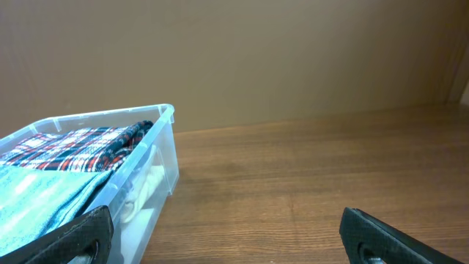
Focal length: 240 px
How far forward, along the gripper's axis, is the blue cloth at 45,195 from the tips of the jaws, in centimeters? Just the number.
10.8
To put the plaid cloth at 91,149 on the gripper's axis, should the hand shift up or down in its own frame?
down
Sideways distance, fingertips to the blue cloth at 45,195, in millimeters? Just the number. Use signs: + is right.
-182
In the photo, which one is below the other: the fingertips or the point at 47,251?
the point at 47,251
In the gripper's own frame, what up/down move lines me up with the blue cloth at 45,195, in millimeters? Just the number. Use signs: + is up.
-80
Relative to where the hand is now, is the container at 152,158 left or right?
left
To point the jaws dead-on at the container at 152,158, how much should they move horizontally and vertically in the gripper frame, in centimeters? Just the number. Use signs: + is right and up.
-11.1, -9.8
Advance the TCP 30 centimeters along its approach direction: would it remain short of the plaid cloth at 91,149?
nope
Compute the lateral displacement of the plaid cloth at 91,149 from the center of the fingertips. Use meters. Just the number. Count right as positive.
-0.191
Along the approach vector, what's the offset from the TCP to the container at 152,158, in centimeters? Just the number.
20.7
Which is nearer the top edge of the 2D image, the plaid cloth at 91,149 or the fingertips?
the plaid cloth at 91,149
